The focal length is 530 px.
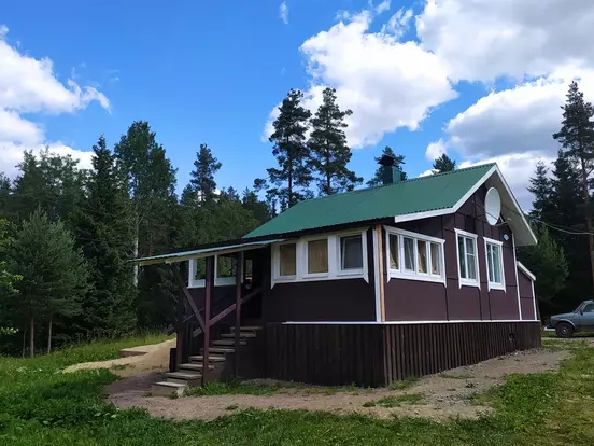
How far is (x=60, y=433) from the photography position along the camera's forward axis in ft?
23.2

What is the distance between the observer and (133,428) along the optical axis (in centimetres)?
718

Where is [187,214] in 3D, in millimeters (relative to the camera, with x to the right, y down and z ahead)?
(-8140, -601, 39090)

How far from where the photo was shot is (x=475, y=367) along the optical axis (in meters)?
12.8

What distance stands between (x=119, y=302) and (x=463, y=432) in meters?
26.5

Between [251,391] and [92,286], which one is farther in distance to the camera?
[92,286]

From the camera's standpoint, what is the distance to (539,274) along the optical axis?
35.0m

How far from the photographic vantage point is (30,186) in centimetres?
4880

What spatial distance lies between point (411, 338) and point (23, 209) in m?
45.2

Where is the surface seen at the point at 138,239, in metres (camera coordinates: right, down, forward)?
(-11.55, 1.21, 38.14)

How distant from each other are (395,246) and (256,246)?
3.14 metres

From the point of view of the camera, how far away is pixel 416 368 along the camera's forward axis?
444 inches

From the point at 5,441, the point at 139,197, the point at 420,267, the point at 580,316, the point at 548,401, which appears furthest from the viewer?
the point at 139,197

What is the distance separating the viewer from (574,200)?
4212 cm

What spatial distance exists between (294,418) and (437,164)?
139 feet

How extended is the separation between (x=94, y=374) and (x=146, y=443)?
26.6 feet

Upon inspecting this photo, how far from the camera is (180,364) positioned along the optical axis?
11894mm

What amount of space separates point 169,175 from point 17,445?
125ft

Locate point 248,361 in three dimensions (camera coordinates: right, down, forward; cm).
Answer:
(-110, 310, 1178)

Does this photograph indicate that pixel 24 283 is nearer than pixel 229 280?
No

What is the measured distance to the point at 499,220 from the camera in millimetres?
16965

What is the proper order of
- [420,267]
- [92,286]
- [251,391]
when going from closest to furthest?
[251,391]
[420,267]
[92,286]

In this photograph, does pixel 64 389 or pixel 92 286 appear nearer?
pixel 64 389
